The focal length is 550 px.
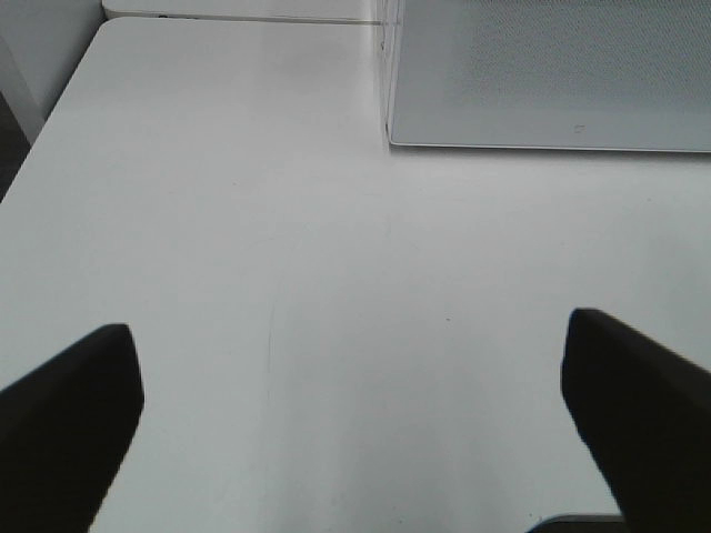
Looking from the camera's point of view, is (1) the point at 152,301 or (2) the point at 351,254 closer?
(1) the point at 152,301

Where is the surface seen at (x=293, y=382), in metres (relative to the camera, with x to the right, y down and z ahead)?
(-0.041, 0.098, 0.383)

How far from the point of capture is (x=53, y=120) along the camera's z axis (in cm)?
55.9

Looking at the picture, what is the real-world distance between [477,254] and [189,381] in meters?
0.247

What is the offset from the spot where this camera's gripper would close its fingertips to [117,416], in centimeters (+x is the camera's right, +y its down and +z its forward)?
(-4.7, 0.3, -1.0)

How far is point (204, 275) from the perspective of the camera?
1.443ft

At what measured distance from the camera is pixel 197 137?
0.549m

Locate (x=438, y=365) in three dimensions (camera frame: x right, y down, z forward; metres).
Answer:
(0.061, 0.089, 0.395)

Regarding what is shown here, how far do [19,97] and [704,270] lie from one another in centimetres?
65.3

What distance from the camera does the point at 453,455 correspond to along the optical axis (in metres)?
0.354

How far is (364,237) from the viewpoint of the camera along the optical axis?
471 mm

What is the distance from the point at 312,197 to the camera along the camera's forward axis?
49.9 cm

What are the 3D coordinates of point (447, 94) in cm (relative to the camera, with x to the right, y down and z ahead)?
(8.2, -12.9, 47.9)

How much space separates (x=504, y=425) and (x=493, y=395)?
21 mm

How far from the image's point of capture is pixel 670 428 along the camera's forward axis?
87mm

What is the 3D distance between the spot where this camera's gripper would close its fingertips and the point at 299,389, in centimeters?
27.1

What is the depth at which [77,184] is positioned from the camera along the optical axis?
1.647 feet

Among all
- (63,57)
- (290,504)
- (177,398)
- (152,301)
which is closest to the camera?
(290,504)

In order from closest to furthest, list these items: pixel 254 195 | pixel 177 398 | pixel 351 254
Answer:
pixel 177 398, pixel 351 254, pixel 254 195

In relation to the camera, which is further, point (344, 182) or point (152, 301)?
point (344, 182)

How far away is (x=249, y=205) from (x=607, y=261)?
12.18 inches

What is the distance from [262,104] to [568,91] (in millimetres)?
303

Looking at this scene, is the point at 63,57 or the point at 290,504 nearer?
the point at 290,504

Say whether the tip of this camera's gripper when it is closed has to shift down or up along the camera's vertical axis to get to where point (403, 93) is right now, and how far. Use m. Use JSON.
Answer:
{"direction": "up", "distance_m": 0.161}

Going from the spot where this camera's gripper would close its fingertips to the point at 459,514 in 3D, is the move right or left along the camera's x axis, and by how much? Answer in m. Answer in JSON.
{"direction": "right", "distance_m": 0.064}

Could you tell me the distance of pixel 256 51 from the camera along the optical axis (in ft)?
2.135

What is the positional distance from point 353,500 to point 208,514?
0.087m
